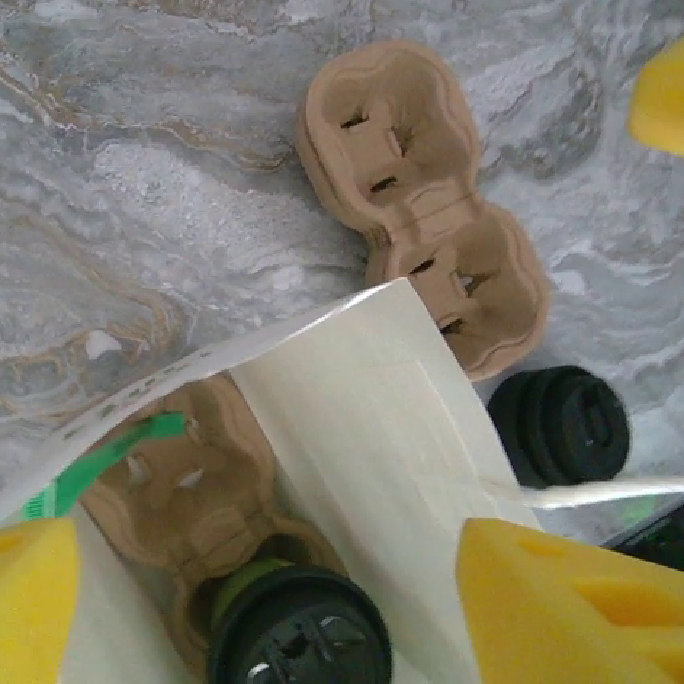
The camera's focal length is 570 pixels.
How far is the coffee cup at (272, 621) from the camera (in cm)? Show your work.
True size: about 8.0 cm
Endpoints: (212, 621), (382, 621)
Apparent size = 382 - 212 = 170 px
Distance from the camera = focal length * true size / apparent size = 570 * 8.0 / 170 = 26.8 cm
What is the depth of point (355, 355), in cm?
17.6
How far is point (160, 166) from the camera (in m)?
0.381
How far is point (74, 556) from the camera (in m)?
0.093
